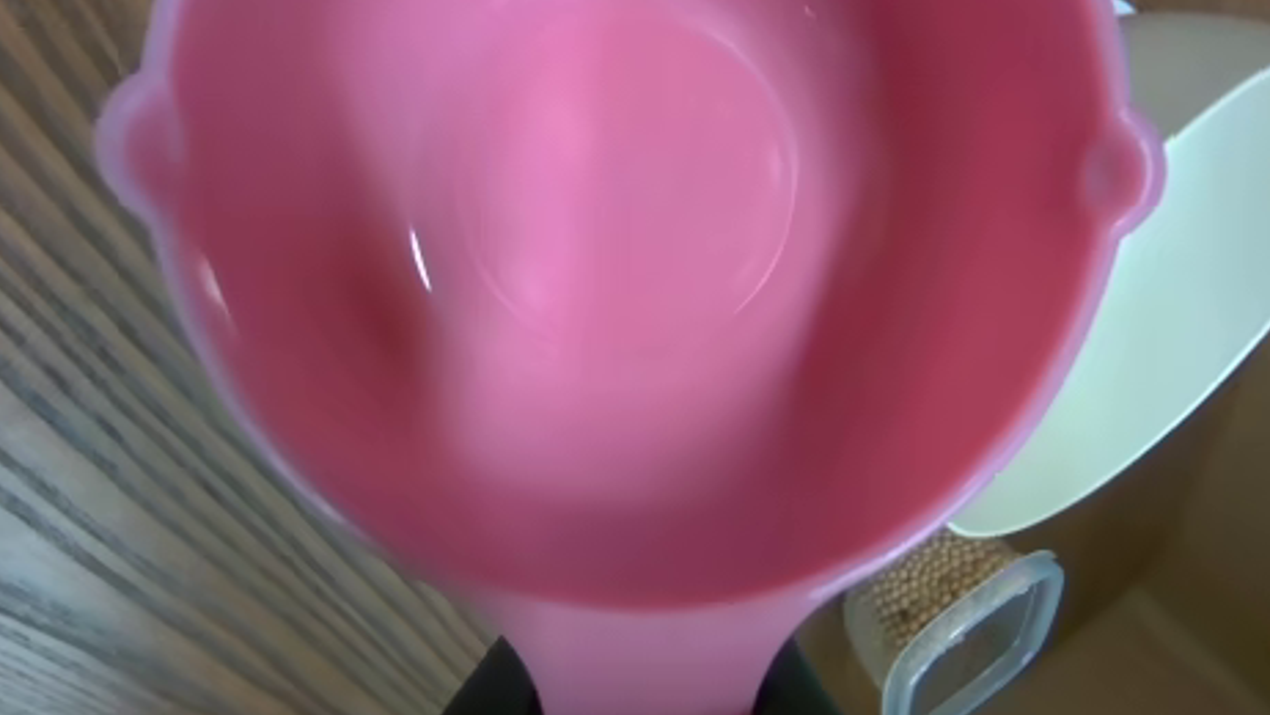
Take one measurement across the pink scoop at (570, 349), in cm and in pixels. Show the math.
Real span ~ 7.0 cm
Edges: (196, 349), (1078, 349)
Apparent span = 1078 - 196 = 882 px
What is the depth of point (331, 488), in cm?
6.9
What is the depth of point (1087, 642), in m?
0.96
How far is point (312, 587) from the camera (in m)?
0.29
